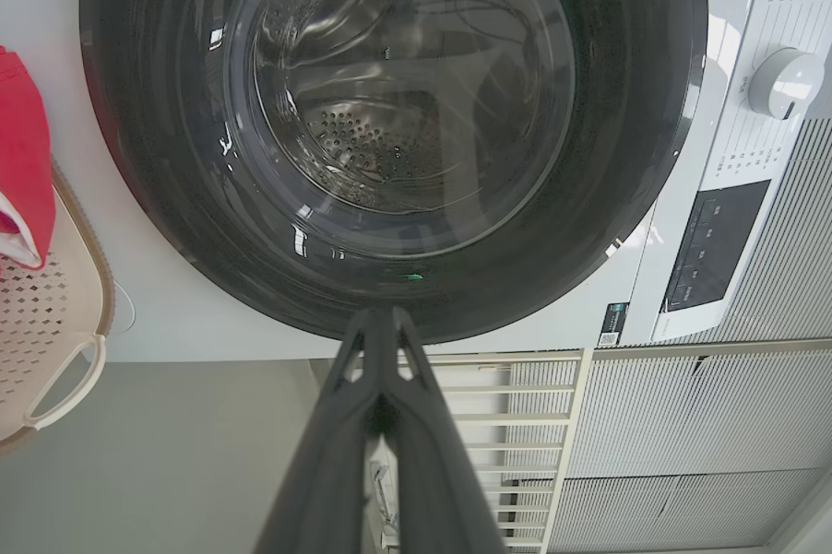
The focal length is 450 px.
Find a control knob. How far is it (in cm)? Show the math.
Pixel: (787, 82)
Edges: (775, 118), (794, 49)
Size in pixels = √((794 - 775)² + (118 - 49)²) = 72 px
Real size ≈ 5.2 cm
Depth = focal length × real size / size in pixels = 450 × 5.2 / 72 = 32.5 cm
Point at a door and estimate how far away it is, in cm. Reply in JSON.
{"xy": [172, 152], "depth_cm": 39.5}
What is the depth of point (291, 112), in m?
0.425
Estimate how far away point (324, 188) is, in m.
0.471
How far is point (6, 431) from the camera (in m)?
0.385
